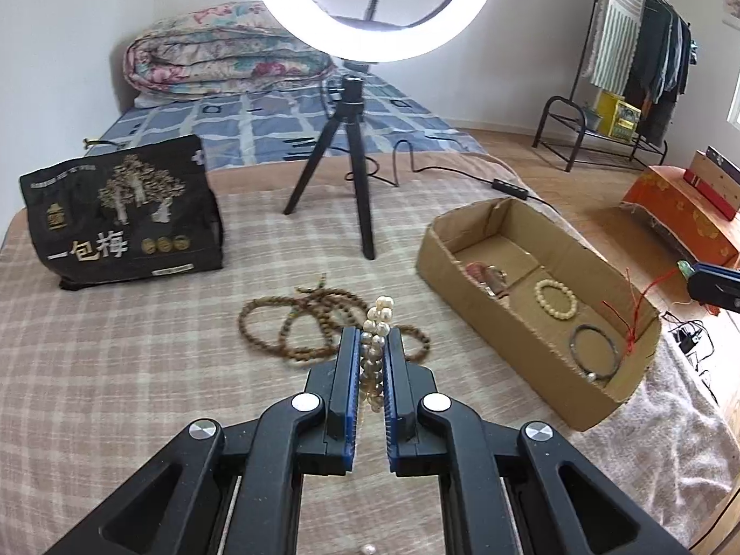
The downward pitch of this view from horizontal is 44°.
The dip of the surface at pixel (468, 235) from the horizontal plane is 79°.
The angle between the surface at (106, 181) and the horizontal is 87°.
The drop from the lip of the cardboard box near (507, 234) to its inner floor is 5.7 centimeters.
